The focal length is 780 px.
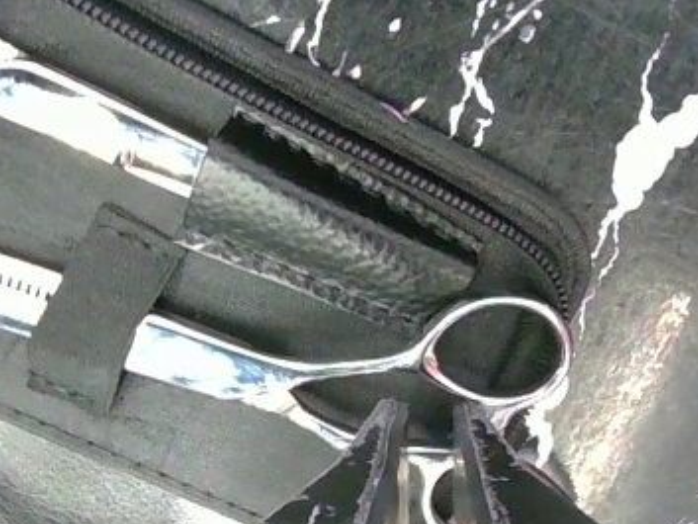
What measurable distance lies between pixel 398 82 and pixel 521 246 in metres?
0.040

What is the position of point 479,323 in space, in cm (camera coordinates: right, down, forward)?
(2.7, 1.2, 15.5)

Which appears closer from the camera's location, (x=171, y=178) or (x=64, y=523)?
(x=171, y=178)

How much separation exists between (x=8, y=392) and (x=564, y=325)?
0.375 feet

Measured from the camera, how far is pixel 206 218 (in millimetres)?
151

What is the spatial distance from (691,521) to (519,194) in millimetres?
89

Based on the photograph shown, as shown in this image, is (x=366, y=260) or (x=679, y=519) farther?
(x=679, y=519)

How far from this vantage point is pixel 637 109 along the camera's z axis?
0.496 ft

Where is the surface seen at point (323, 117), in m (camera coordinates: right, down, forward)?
(-0.004, -0.027, 0.150)

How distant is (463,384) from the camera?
6.12 inches

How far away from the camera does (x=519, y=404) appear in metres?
0.160

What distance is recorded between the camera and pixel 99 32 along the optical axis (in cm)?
14.9

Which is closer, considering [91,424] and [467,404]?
[467,404]

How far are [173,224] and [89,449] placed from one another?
5.3cm

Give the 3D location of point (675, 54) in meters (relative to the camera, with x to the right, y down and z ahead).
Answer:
(0.064, -0.041, 0.148)

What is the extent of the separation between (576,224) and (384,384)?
0.167ft

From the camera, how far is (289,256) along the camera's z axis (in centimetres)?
15.3

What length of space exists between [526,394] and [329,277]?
0.154 ft

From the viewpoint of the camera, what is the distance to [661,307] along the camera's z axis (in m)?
0.159

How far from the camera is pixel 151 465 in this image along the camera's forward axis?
0.548ft

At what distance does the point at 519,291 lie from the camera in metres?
0.151
